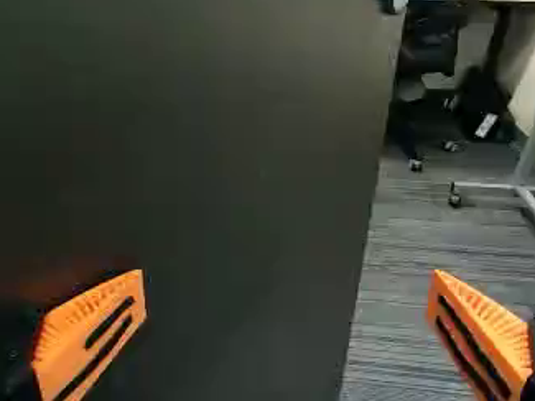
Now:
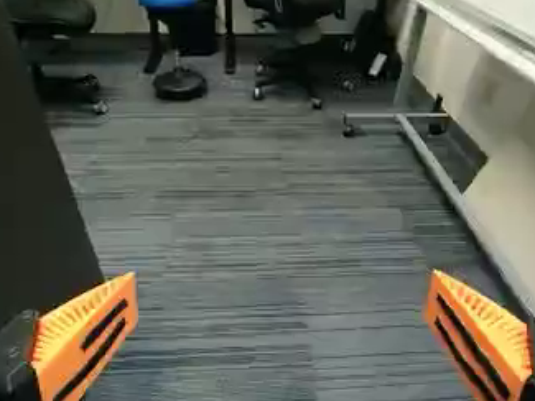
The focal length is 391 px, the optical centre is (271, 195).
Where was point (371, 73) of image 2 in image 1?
[477, 134]
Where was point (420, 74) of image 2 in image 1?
out of view
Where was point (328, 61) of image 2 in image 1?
[429, 119]
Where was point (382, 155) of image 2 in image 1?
[500, 234]
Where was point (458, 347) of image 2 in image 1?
on the gripper
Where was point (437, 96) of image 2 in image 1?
out of view
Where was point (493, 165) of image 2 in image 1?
out of view
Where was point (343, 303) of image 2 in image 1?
out of view
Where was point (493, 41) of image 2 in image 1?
out of view
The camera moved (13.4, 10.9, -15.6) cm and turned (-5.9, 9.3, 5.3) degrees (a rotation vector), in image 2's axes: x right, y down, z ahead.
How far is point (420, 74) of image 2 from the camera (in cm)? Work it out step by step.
In image 1: out of view, so can't triangulate
Estimated depth ≈ 240.0 cm
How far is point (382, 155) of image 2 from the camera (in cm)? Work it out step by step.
In image 1: (500, 234)
Lens distortion: small
Corrected for the turn = (500, 234) rotated by (5.9, -9.3, -5.3) degrees = (422, 175)
Shift in x = 422 − 382 = 40 px
Pixels from centre = 422 − 271 = 151 px
Depth = (focal length × move right − pixels from centre × move ahead) ÷ shift = (391 × 13.4 − 151 × (-15.6)) ÷ 40 = (5239.4 − (-2355.6)) ÷ 40 = 7595 ÷ 40 = 189.9 cm
